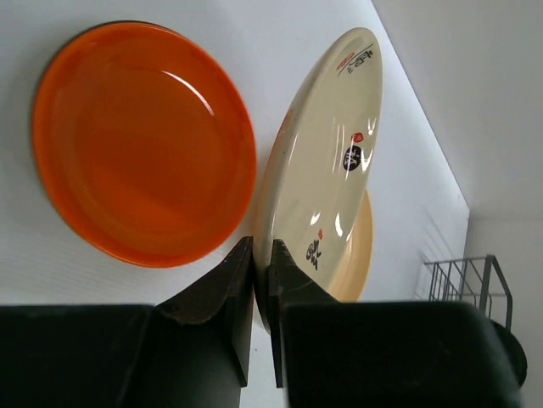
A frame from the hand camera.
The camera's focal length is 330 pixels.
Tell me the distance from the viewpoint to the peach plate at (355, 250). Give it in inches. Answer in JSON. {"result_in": 16.2}
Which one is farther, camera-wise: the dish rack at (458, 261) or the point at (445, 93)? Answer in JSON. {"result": "dish rack at (458, 261)"}
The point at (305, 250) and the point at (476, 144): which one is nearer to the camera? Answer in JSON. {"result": "point at (305, 250)"}
